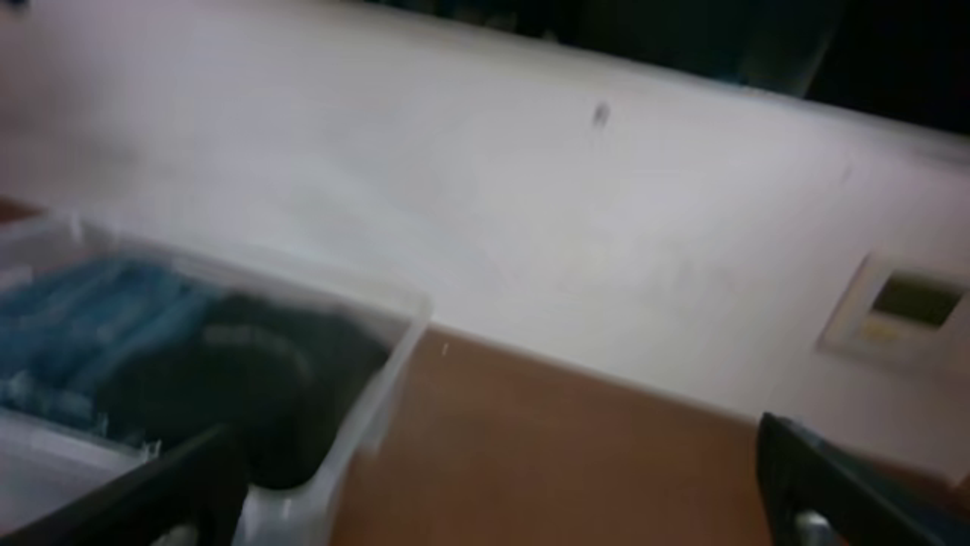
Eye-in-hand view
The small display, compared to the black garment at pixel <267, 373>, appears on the right side in the image.
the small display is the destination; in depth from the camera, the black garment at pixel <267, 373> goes farther
